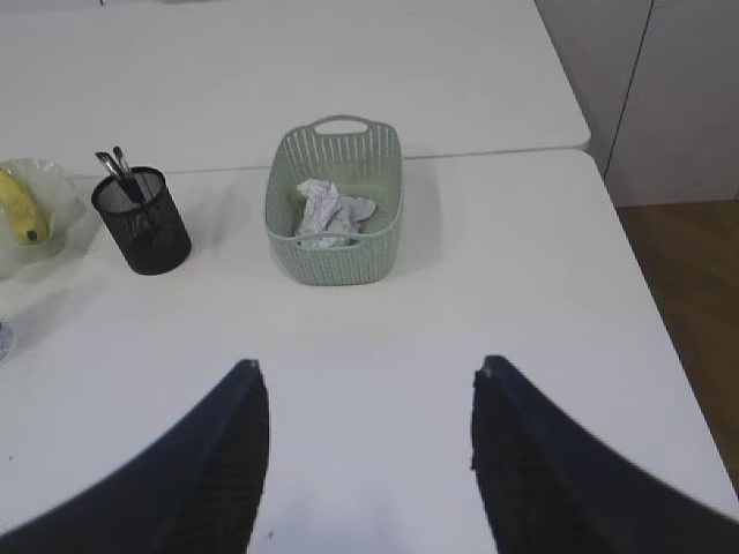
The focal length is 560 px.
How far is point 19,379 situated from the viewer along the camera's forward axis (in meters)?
0.62

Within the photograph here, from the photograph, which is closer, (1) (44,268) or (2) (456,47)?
(1) (44,268)

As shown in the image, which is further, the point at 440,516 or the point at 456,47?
the point at 456,47

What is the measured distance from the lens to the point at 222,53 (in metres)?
1.06

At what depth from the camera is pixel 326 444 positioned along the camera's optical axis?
0.54 metres

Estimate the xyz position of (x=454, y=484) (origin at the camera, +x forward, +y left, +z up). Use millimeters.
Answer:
(499, -72, -201)

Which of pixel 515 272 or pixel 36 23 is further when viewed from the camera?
pixel 36 23

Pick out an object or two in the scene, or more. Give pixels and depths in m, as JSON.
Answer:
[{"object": "basket", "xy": [335, 203], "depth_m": 0.691}]

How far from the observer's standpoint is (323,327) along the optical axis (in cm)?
62.8

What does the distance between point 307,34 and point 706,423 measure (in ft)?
3.00

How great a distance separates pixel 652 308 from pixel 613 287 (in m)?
0.04

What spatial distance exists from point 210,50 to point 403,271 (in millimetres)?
667

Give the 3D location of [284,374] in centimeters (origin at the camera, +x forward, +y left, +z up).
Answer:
(59.1, 9.1, -12.5)

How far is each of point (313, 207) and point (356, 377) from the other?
0.22 meters

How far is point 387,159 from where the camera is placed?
74.1 centimetres

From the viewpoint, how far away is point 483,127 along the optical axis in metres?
0.85

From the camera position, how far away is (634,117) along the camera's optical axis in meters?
1.51

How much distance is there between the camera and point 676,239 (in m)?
1.64
